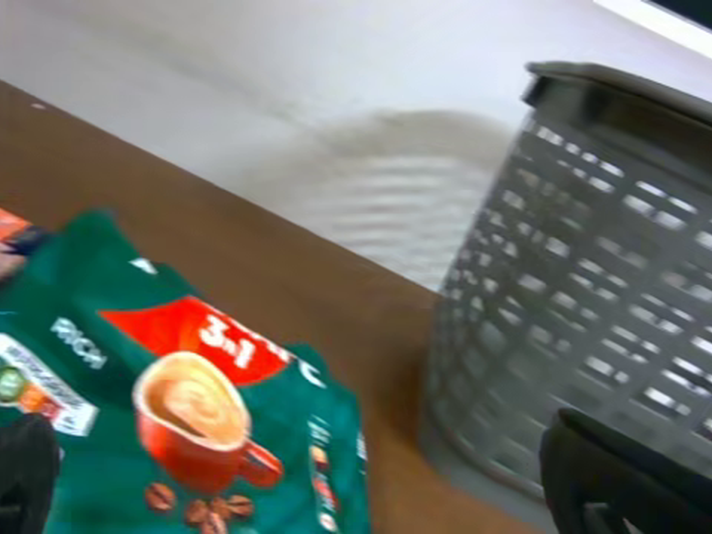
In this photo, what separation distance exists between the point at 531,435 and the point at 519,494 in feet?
0.21

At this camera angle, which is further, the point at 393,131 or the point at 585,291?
the point at 393,131

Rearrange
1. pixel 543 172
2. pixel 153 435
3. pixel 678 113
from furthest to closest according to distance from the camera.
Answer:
pixel 543 172
pixel 678 113
pixel 153 435

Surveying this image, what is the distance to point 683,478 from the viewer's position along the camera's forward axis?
73mm

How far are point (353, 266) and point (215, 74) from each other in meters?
0.29

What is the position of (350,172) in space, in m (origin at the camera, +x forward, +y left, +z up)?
(0.603, 0.008, 0.117)

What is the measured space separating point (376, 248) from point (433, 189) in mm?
106

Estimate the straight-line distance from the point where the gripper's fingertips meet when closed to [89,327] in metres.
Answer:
0.14

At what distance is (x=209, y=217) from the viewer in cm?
54.4

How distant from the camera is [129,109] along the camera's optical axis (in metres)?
0.60

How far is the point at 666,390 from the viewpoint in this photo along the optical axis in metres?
0.28

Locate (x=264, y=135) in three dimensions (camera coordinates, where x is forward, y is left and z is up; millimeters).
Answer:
(595, 115, 164)

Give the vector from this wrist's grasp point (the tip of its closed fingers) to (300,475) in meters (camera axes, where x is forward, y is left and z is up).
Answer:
(0.131, 0.016, -0.065)

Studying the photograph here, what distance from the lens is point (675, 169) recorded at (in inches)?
9.20

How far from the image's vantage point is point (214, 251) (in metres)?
0.49

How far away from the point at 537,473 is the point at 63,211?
446 millimetres

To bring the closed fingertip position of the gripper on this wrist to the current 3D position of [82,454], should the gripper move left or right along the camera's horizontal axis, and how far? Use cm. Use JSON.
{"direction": "left", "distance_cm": 8.6}

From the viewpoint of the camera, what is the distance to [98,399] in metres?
0.18

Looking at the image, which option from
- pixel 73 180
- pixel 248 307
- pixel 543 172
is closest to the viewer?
pixel 543 172

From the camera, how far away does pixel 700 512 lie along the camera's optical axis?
2.62 inches

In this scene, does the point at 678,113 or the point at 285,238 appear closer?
the point at 678,113

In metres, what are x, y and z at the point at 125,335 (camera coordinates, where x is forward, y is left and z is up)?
(0.201, 0.101, -0.030)

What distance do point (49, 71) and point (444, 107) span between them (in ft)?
1.66

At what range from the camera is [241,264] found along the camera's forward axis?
48.7 centimetres

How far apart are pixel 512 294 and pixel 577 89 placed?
0.12 metres

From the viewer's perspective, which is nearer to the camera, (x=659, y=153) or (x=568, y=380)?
(x=659, y=153)

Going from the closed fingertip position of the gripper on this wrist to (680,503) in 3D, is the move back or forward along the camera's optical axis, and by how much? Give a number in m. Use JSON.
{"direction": "back", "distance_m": 0.026}
